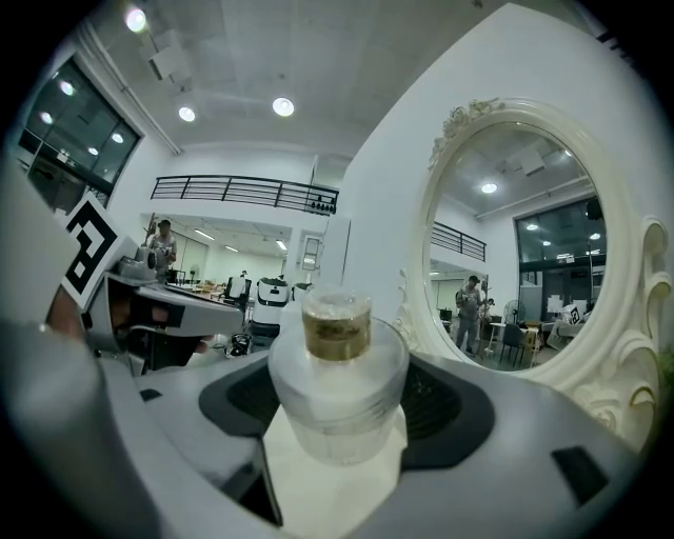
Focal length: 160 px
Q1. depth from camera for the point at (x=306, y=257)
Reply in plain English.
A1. The point at (x=306, y=257) has a depth from the camera of 2.624 m.

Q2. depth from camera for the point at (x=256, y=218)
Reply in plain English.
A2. The point at (x=256, y=218) has a depth from the camera of 3.467 m.

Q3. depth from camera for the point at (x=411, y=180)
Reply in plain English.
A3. The point at (x=411, y=180) has a depth from the camera of 0.607 m.

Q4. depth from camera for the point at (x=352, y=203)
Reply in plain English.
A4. The point at (x=352, y=203) has a depth from the camera of 1.893 m.

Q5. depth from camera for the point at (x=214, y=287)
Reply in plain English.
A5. The point at (x=214, y=287) has a depth from the camera of 4.855 m.

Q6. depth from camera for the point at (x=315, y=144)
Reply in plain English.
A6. The point at (x=315, y=144) has a depth from the camera of 3.821 m.

